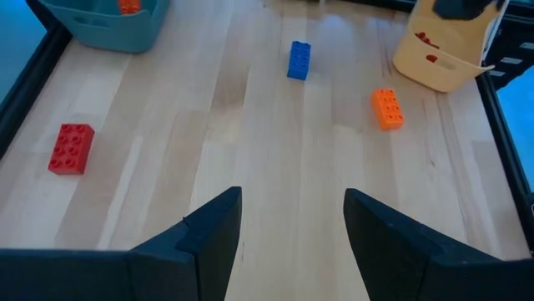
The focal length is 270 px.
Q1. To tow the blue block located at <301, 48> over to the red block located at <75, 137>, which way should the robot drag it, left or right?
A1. left

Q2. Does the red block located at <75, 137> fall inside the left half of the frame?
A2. yes

